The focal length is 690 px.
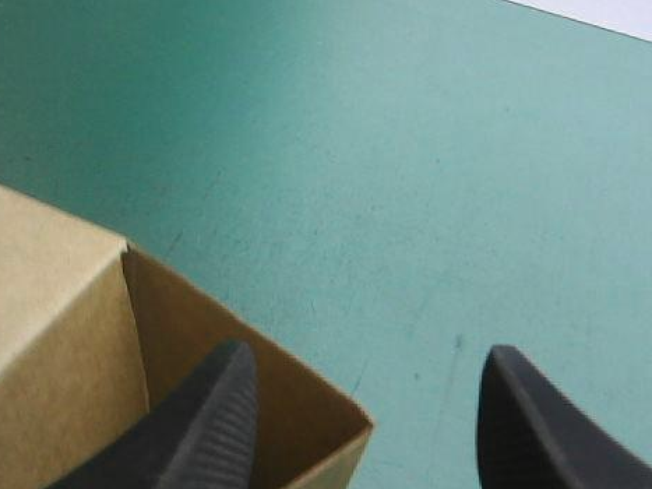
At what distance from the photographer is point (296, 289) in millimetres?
445

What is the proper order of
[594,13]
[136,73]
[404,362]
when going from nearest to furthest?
[404,362], [136,73], [594,13]

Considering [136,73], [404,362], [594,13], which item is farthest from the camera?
[594,13]

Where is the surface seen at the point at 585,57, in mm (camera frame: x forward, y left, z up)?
(603, -232, 167)

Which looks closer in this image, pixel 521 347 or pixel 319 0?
pixel 521 347

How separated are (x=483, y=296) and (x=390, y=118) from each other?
16.3cm

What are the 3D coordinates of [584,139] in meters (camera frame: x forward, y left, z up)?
(0.549, -0.210, 0.086)

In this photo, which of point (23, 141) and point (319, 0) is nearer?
point (23, 141)

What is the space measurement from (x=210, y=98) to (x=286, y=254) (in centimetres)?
14.7

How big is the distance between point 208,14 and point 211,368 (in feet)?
1.682

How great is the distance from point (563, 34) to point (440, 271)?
295mm

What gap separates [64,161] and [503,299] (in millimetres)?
309

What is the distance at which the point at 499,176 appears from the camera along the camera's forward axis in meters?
0.516

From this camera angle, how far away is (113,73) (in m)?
0.521

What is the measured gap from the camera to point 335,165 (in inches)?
19.74

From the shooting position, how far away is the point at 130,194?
46.7 centimetres

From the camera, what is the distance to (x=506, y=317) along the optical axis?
17.82 inches

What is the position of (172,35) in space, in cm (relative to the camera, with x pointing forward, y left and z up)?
(55.0, 12.2, 16.6)

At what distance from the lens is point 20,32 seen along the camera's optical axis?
531 mm

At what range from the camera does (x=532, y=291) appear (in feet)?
1.529

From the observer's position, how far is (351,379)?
0.418 meters

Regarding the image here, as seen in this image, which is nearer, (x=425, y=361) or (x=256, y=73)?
(x=425, y=361)

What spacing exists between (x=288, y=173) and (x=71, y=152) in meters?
0.147
